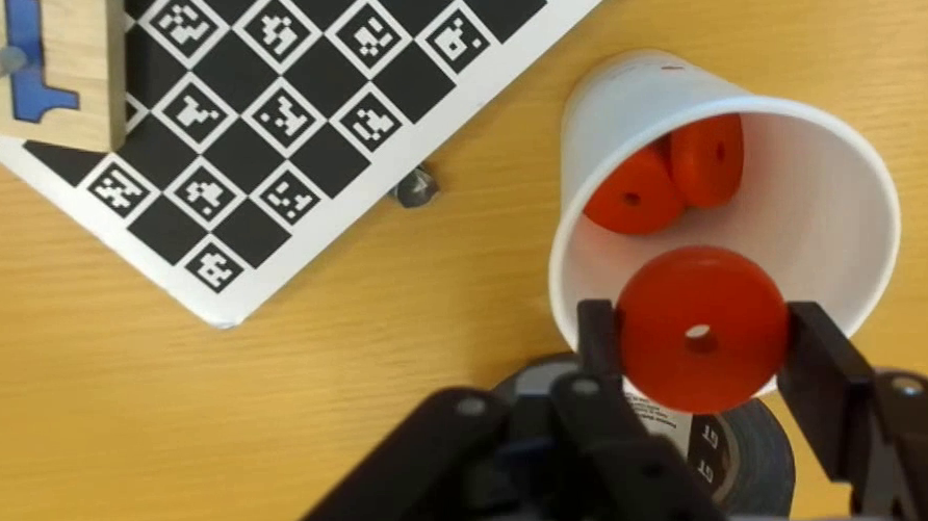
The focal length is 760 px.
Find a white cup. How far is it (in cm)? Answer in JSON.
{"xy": [812, 216], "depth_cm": 23.0}
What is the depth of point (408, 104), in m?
0.253
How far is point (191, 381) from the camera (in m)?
0.316
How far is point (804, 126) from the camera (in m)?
0.196
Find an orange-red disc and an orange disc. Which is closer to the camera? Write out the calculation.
Orange-red disc: at (636, 206), depth ≈ 26.5 cm
Orange disc: at (700, 307), depth ≈ 15.5 cm
Depths: 15.5 < 26.5
Closer to the camera: orange disc
